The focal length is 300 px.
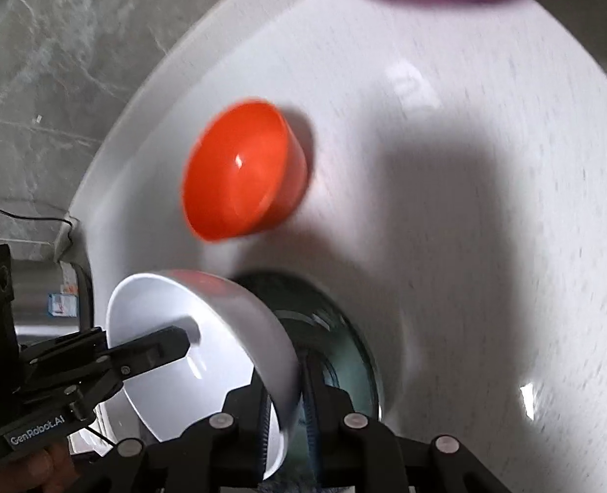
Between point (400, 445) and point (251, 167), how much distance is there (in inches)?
9.31

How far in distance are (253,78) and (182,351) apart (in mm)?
276

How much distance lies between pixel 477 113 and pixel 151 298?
22.8cm

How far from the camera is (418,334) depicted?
0.162 meters

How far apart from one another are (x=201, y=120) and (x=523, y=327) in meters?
0.367

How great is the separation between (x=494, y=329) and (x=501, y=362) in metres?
0.019

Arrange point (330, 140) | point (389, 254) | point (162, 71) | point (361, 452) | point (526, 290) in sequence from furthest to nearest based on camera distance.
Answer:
point (162, 71) → point (330, 140) → point (389, 254) → point (526, 290) → point (361, 452)

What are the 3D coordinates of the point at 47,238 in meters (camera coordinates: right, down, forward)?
(-0.693, -0.049, 0.602)

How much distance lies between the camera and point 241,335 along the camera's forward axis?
0.098 meters

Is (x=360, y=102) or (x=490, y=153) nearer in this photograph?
(x=490, y=153)

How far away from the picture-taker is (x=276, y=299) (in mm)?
211

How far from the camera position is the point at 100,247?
0.468 meters

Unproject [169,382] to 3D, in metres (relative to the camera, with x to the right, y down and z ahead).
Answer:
(-0.082, 0.082, 0.156)

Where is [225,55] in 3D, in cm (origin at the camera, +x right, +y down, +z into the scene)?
(-9.4, -25.5, 32.7)

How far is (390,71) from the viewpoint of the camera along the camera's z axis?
196 millimetres

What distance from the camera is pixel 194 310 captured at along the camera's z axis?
0.159 m

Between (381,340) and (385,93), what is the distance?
0.568ft

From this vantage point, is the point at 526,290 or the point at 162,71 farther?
the point at 162,71

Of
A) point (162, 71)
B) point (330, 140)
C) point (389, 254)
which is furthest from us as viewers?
point (162, 71)

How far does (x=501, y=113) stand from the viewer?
147 millimetres

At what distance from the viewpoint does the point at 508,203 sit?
143 mm

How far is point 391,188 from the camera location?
0.611 feet

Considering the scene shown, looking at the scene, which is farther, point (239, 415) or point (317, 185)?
point (317, 185)
